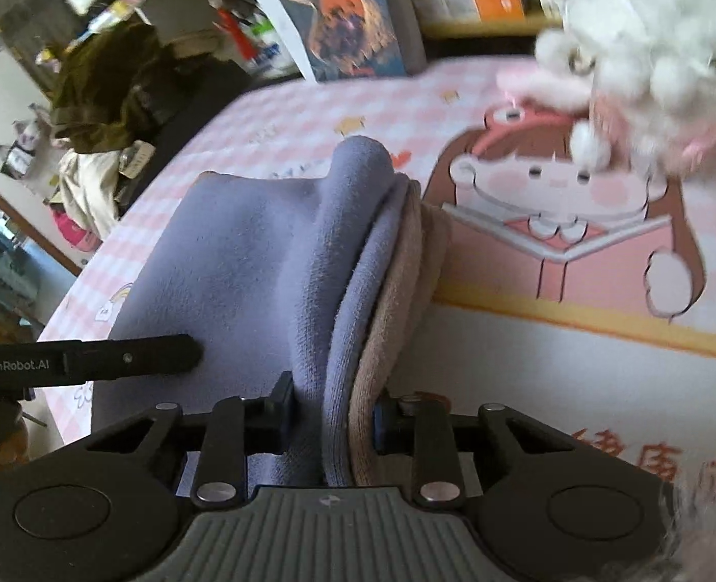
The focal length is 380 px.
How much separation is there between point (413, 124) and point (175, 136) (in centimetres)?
42.9

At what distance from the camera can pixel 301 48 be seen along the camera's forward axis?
47.3 centimetres

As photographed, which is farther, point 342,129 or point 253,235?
point 342,129

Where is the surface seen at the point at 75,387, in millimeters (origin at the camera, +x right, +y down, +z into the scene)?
(-290, 102, 305)

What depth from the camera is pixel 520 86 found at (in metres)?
0.27

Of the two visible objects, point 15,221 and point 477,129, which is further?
point 15,221

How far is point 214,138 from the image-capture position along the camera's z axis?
526 mm

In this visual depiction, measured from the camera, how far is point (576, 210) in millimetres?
210

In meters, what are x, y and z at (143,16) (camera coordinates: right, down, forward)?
(-0.457, -0.612, 0.574)

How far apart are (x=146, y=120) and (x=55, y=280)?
293.7 centimetres

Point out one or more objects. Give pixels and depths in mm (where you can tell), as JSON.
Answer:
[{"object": "cartoon girl", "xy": [559, 216], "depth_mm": 213}, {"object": "white fluffy toy", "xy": [646, 53]}]

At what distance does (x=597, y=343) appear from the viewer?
0.531 ft

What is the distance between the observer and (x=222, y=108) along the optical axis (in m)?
0.60

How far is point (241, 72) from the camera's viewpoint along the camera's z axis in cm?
62.2

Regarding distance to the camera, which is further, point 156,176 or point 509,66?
point 156,176

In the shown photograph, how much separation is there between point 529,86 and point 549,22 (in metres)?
0.17

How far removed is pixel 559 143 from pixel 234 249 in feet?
0.81

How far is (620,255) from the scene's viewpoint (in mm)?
181
